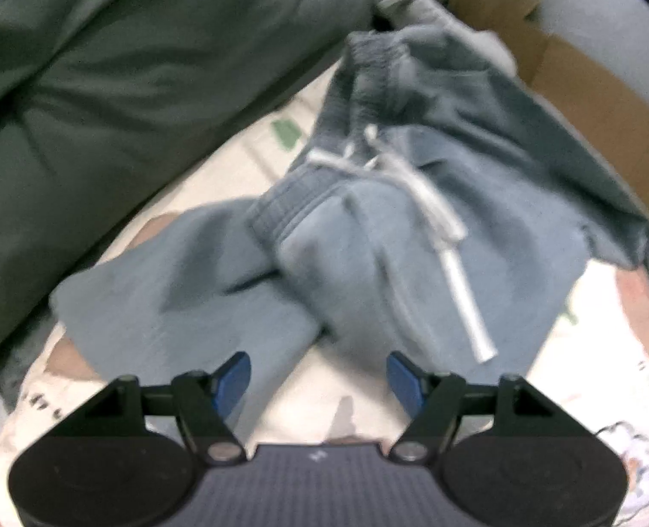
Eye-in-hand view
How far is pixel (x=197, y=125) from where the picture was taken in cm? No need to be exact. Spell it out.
twenty-six centimetres
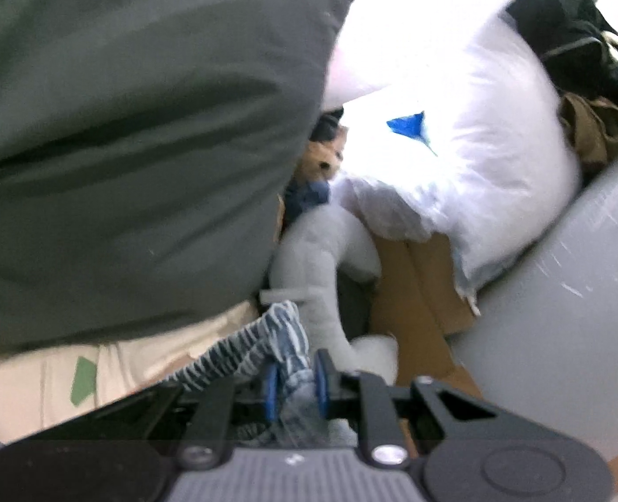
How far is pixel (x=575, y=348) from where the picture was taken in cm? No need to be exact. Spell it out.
thirty-four centimetres
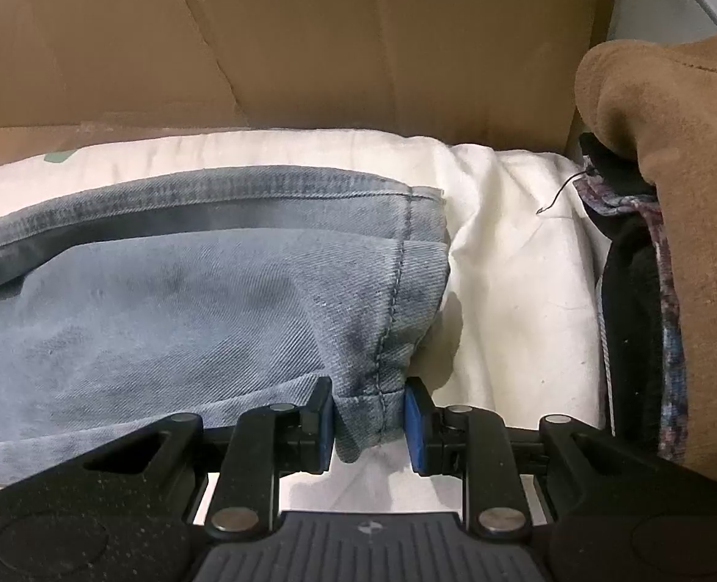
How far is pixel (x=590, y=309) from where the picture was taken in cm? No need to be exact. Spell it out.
eighteen centimetres
